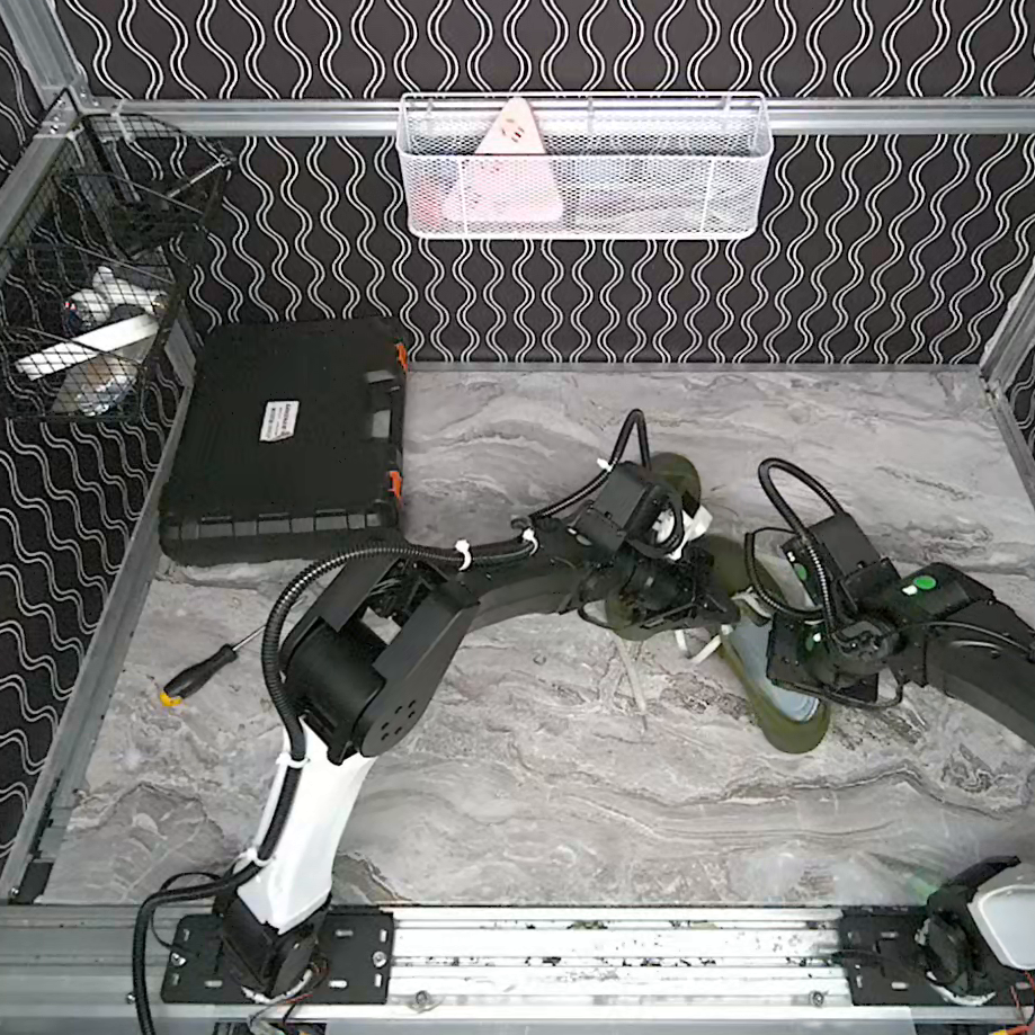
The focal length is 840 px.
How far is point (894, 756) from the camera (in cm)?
88.1
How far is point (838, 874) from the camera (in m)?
0.810
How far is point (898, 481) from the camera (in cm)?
111.1
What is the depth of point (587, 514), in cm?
80.2
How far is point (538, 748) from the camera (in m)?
0.884
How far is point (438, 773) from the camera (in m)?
0.876
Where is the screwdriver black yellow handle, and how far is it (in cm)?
(172, 696), 90.3 cm
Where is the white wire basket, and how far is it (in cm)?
(455, 189), 89.7 cm
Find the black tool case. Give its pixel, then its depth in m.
(293, 439), 1.059 m
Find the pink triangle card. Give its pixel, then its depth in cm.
(502, 183), 88.4 cm
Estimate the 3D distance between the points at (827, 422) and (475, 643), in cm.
57.8
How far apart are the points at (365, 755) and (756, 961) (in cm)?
46.4
